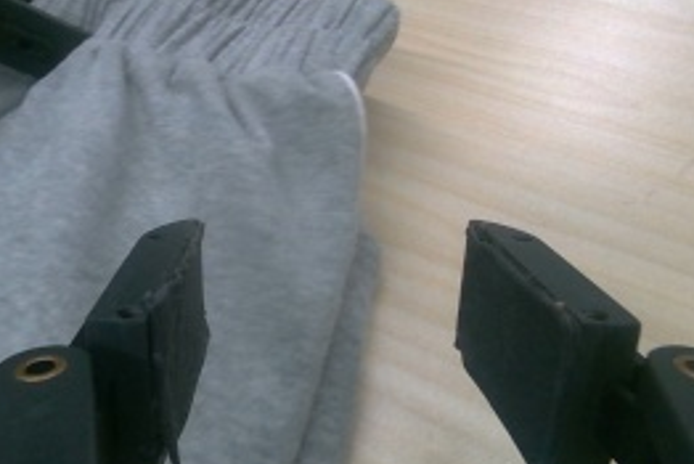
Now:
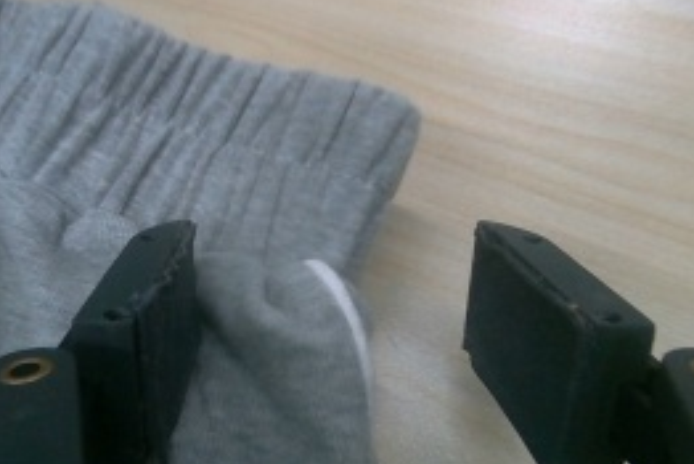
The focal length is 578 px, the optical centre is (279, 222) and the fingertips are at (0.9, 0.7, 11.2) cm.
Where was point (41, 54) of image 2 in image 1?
out of view
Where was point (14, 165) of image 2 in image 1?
[146, 43]
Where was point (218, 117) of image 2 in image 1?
[274, 17]
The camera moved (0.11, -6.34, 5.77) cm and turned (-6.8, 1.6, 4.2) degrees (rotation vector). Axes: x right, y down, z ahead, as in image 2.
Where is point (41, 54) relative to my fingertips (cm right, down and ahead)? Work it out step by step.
Same point in image 1: out of view, so can't triangulate
Estimated depth ≈ 15.9 cm
Right of the camera = (x − centre x) × depth ÷ focal length = (41 − 279) × 15.9 ÷ 578 = -6.5 cm
Down from the camera = (y − centre y) × depth ÷ focal length = (54 − 222) × 15.9 ÷ 578 = -4.6 cm
Offset = (right, down, depth) − fingertips = (-6.5, -4.6, 15.9) − (0.9, 0.7, 11.2) = (-7.4, -5.3, 4.7) cm
Between the fingers? no
